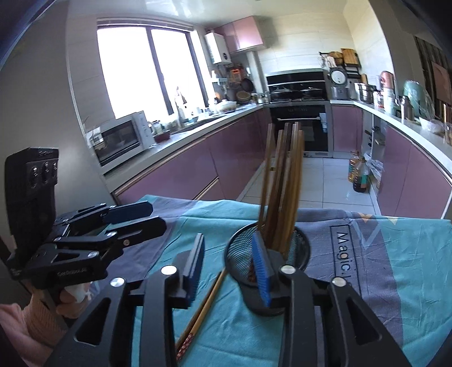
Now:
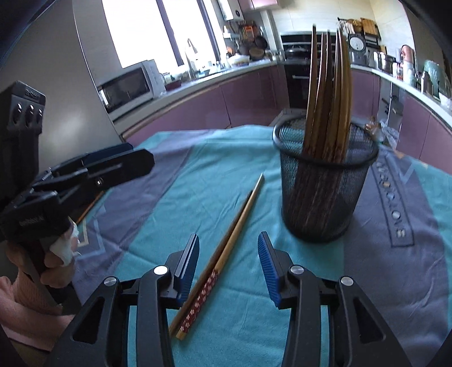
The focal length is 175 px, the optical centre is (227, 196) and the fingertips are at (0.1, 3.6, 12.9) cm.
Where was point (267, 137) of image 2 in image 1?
[239, 215]
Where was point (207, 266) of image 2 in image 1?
[186, 330]
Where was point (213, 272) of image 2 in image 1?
[190, 334]
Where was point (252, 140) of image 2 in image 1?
[226, 220]
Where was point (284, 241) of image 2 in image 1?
[242, 314]
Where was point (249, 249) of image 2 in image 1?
[216, 319]
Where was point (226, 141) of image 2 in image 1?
[204, 218]
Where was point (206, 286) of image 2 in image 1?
[185, 343]
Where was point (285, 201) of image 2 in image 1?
[244, 282]
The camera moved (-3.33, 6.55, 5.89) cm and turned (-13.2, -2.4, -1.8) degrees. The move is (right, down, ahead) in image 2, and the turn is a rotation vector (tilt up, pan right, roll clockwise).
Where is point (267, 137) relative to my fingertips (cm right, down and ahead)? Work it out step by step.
Match in image 1: (239, 215)
Lens distortion: too large to triangulate
Estimated depth ≈ 30.5 cm
Right of the camera ≈ 7.6 cm
Down from the camera ≈ -10.9 cm
Offset = (right, down, depth) - fingertips = (7.6, -10.9, 30.5) - (0.1, 3.6, 12.9) = (7.5, -14.5, 17.6) cm
Is that point where the fingertips would close? no
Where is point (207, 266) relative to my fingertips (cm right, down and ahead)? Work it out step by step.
Match in image 1: (186, 330)
Lens distortion: too large to triangulate
Estimated depth ≈ 16.0 cm
Right of the camera ≈ -1.9 cm
Down from the camera ≈ 6.9 cm
Offset = (right, down, depth) - fingertips = (-1.9, 6.9, 16.0) - (0.1, 3.6, 12.9) = (-2.0, 3.3, 3.1) cm
Is that point where the fingertips would close? no
